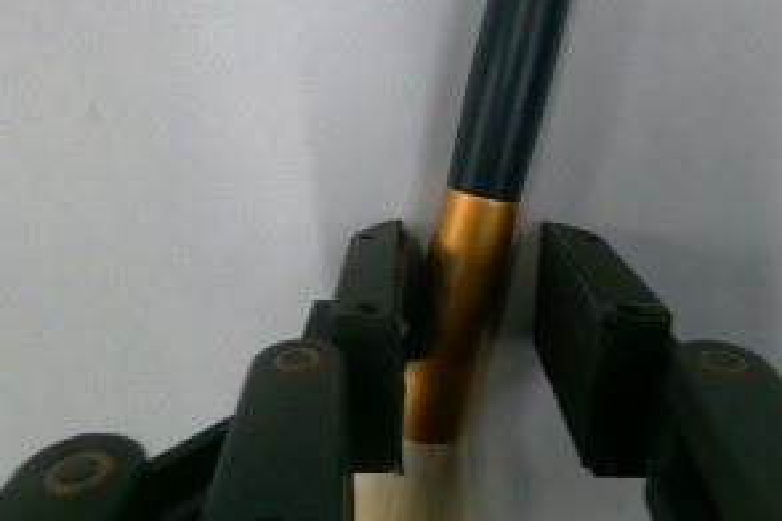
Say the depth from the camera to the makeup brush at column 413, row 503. 9.6 cm
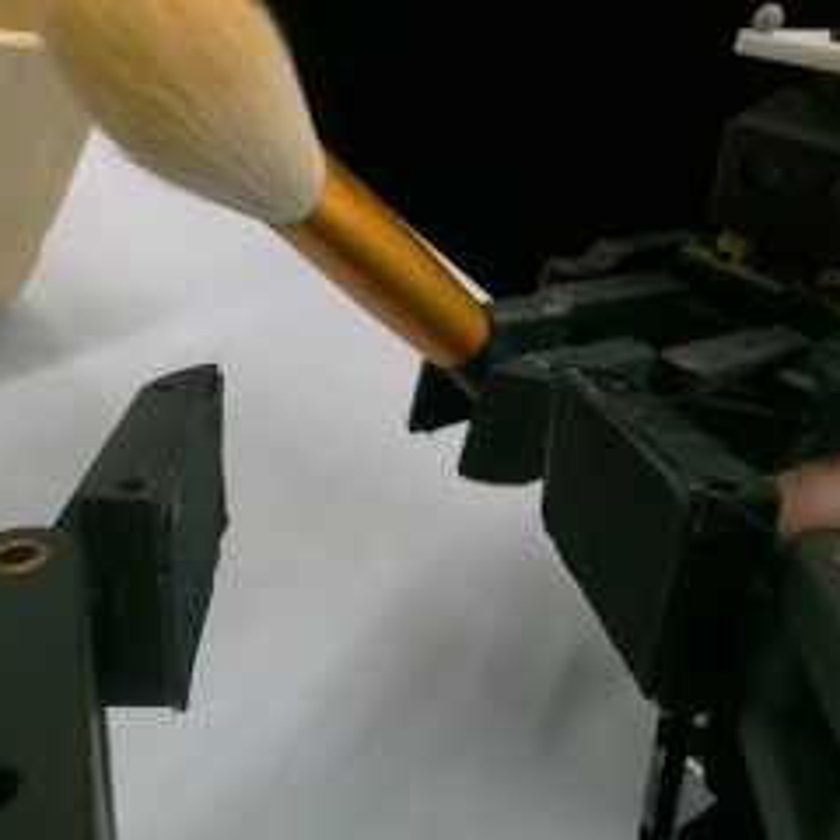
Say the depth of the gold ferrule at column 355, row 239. 13.3 cm
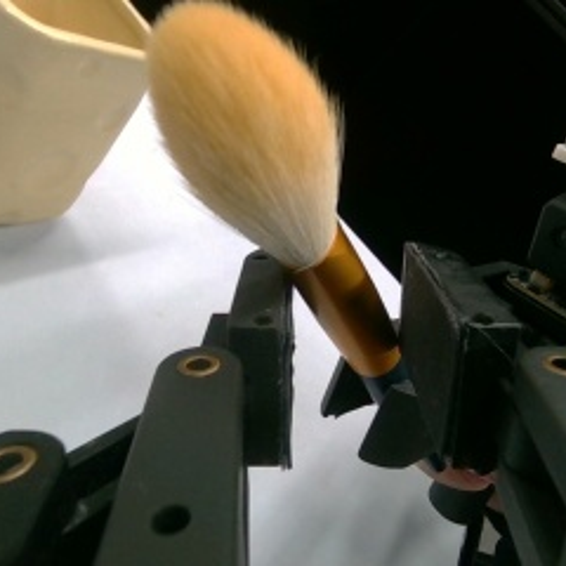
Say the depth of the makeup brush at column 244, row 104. 7.9 cm
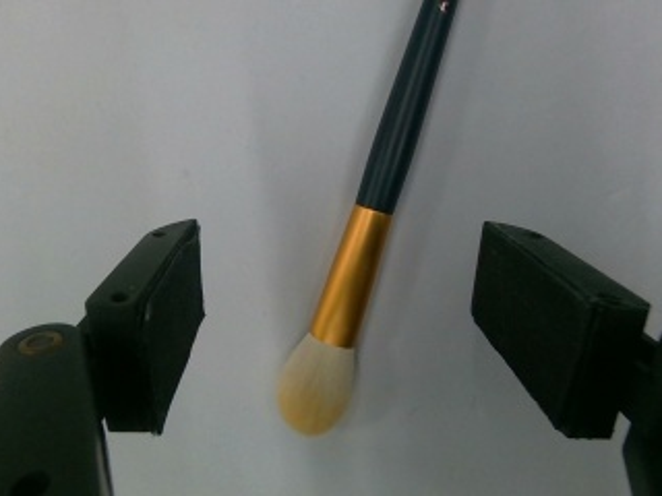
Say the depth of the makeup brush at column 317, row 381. 15.1 cm
